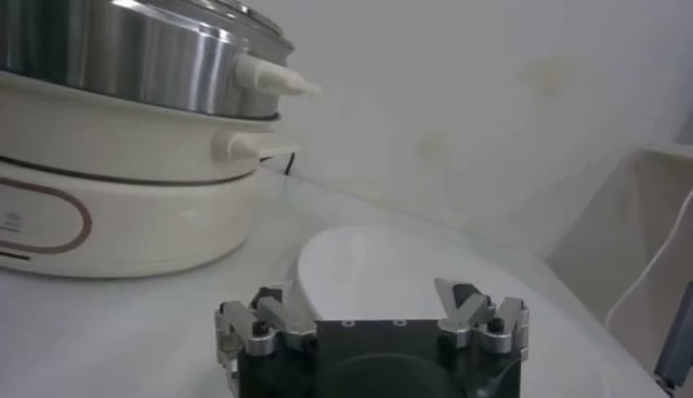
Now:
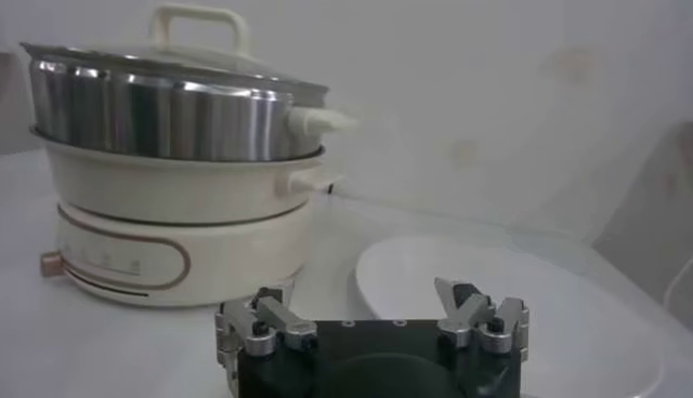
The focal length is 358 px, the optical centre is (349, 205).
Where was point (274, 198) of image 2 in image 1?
[211, 161]
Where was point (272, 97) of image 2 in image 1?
[224, 38]
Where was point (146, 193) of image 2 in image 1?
[38, 127]
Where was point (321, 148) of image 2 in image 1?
[276, 115]
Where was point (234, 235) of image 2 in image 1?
[155, 197]
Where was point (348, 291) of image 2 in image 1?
[287, 279]
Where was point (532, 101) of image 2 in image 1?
[503, 107]
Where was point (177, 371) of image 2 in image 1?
[51, 358]
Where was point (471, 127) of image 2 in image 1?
[440, 124]
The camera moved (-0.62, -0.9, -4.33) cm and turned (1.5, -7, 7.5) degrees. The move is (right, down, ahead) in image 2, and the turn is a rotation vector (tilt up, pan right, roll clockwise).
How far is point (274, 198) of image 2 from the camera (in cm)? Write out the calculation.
Match in image 1: (211, 161)
Lens distortion: small
Without the rotation = (211, 161) rotated by (-1.5, 7, -7.5) degrees = (256, 187)
Shift in x = 256 - 274 = -18 px
Pixels from centre = 256 - 349 = -93 px
Depth = (focal length * move right - pixels from centre * move ahead) / shift = (358 * (-0.62) - (-93) * (-4.33)) / (-18) = (-221.96 - 402.69) / (-18) = -624.65 / (-18) = 34.7 cm
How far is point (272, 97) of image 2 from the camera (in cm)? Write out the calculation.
Match in image 1: (224, 38)
Lens distortion: small
Without the rotation = (224, 38) rotated by (-1.5, 7, -7.5) degrees = (253, 69)
Shift in y = 69 - 97 = -28 px
Pixels from centre = 69 - 205 = -136 px
Depth = (focal length * move down - pixels from centre * move ahead) / shift = (358 * (-0.9) - (-136) * (-4.33)) / (-28) = (-322.2 - 588.88) / (-28) = -911.08 / (-28) = 32.5 cm
